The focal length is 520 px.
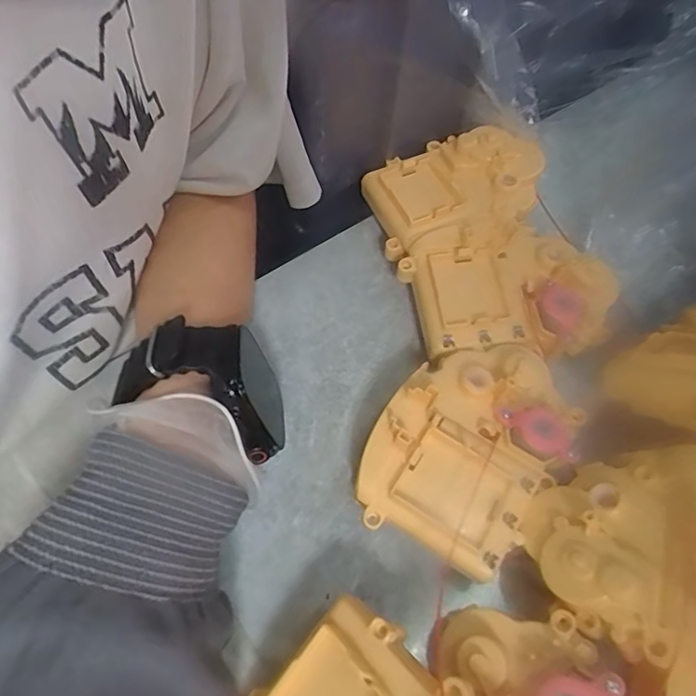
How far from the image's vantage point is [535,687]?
0.537 feet

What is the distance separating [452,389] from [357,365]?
0.055m

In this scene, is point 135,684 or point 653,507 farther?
point 653,507

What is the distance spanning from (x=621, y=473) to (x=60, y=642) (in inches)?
7.78

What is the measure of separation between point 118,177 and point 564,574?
214 mm

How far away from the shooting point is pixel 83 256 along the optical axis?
19.5 centimetres

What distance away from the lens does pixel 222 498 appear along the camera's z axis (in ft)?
0.575

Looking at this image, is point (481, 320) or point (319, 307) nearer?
point (481, 320)

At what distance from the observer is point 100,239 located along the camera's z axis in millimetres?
197

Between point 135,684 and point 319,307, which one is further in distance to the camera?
point 319,307

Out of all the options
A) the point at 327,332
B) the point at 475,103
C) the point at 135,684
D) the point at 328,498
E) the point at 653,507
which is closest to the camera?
the point at 135,684

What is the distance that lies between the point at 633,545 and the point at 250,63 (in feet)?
0.774

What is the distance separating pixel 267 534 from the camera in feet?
0.739

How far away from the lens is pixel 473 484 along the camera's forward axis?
0.208m

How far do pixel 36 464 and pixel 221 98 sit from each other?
18.2 cm

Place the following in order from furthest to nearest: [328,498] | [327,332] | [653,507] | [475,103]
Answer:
[475,103]
[327,332]
[328,498]
[653,507]

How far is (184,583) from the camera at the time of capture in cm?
16.0

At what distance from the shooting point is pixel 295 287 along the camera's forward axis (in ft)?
0.944

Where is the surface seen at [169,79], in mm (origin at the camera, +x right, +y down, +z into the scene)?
(-66, -99, 194)

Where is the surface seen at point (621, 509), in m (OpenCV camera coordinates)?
(0.103, 0.061, 0.198)

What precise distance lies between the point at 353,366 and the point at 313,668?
134mm

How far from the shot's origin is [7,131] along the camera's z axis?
0.503 feet

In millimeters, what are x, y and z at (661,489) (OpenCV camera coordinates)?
(118, 53, 198)
